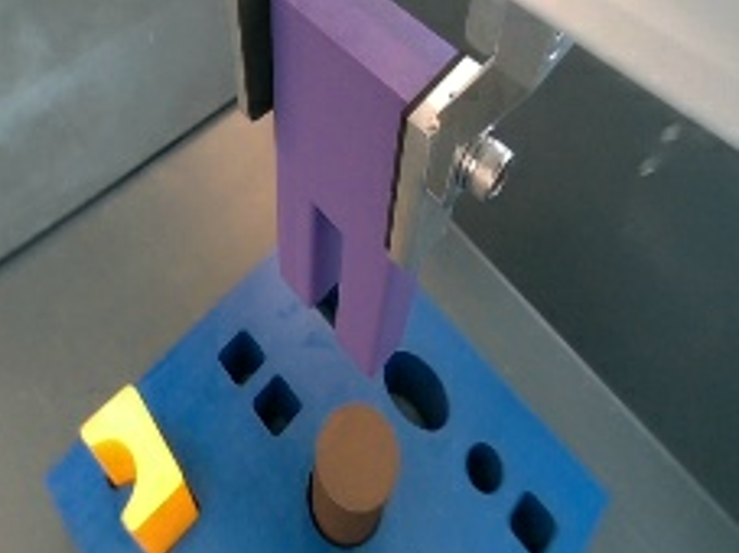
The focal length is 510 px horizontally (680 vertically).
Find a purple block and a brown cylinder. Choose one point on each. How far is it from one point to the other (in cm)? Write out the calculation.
Purple block: pixel (349, 63), depth: about 12.5 cm
Brown cylinder: pixel (359, 457), depth: about 24.3 cm
Offset across the image: about 10.9 cm
Depth offset = 24.3 - 12.5 = 11.8 cm
Straight-line distance = sqrt(offset across the image^2 + depth offset^2) = sqrt(10.9^2 + 11.8^2) = 16.1 cm
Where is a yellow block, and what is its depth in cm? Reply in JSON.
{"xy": [125, 437], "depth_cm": 24.3}
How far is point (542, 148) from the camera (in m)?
0.358
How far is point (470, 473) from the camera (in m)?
0.322
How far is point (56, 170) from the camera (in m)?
0.409
